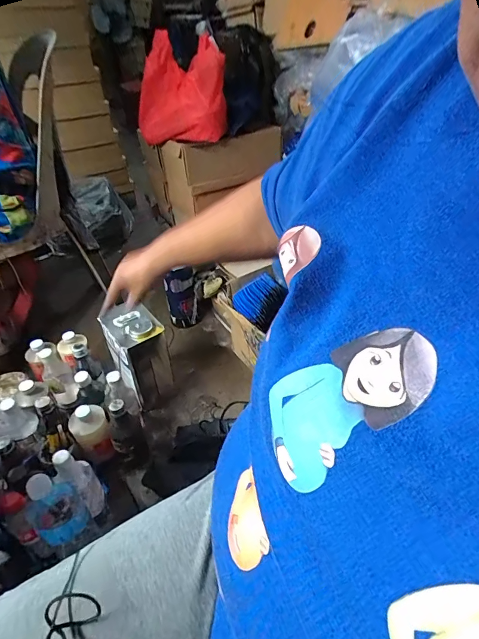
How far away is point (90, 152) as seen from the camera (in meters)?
1.687

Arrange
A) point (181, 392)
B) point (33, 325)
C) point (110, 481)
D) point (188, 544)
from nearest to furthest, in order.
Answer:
1. point (188, 544)
2. point (110, 481)
3. point (181, 392)
4. point (33, 325)

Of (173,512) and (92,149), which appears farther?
(92,149)

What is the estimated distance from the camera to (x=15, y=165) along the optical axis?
790mm

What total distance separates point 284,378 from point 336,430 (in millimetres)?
38

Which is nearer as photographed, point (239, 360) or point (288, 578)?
point (288, 578)

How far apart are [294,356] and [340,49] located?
676mm

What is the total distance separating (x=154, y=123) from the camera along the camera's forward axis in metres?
0.990

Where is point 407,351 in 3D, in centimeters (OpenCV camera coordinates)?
(7.5, 1.4, 16.7)

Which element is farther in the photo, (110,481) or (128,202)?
(128,202)

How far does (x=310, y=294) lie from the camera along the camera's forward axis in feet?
0.660

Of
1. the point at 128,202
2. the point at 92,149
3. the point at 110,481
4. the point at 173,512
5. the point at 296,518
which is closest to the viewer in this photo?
the point at 296,518

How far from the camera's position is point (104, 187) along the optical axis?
5.179 feet

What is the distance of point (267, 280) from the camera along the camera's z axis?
91.3cm

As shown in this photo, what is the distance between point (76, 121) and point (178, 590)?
1.949 m

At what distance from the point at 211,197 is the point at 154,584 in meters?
0.962

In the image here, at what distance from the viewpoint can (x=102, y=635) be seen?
10.46 inches

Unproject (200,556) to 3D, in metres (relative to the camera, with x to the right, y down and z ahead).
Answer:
(-0.031, 0.189, 0.297)

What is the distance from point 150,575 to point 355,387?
24.0cm

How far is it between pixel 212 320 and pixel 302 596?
1058mm

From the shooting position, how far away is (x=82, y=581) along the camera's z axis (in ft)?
0.950

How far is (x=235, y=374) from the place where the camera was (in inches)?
42.14

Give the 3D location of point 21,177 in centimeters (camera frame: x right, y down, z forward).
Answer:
(-47.5, -31.1, 81.3)
